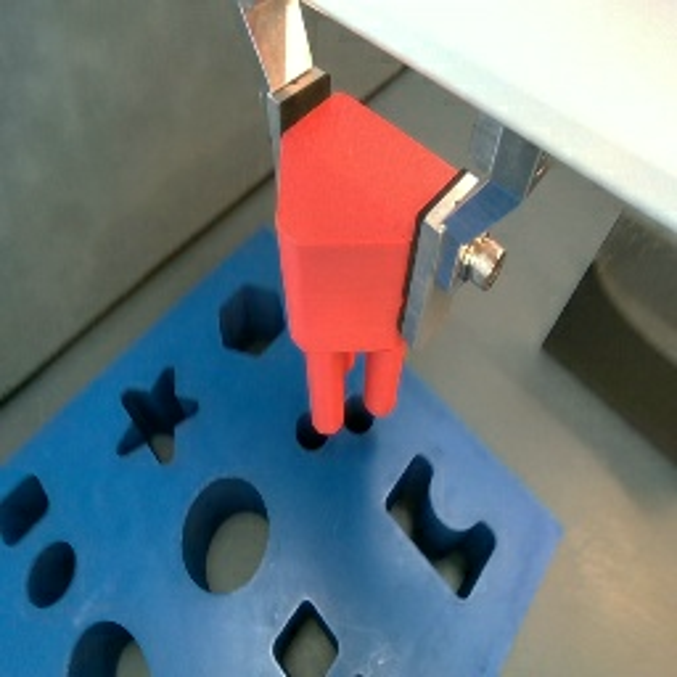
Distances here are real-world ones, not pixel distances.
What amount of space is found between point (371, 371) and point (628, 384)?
19.8cm

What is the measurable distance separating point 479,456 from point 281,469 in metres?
0.106

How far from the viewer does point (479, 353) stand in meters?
0.306

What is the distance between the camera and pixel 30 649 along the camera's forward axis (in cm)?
18.2

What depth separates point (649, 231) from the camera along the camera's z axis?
0.996ft

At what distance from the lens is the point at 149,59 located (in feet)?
1.031

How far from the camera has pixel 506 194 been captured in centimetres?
10.1

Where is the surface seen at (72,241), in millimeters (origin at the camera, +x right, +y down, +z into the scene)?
(-188, -55, 300)

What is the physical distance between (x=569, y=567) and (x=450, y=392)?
0.105m

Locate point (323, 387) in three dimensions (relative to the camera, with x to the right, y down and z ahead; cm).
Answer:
(-0.3, 1.4, 17.3)

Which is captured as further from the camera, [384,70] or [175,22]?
[384,70]

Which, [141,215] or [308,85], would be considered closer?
[308,85]

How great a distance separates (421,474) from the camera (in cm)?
23.0

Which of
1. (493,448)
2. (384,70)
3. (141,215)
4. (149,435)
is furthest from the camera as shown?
(384,70)

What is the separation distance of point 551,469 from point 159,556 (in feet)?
0.779

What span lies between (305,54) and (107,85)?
22.7cm

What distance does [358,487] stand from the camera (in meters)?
0.213

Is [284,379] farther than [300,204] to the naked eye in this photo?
Yes

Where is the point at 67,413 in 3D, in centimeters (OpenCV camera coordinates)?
(-14.7, 3.0, 22.9)

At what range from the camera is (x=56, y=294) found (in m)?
0.298

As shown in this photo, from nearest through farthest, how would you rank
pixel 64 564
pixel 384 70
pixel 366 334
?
pixel 366 334 → pixel 64 564 → pixel 384 70

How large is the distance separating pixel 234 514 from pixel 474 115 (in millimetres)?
392

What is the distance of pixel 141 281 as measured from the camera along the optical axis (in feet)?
1.105
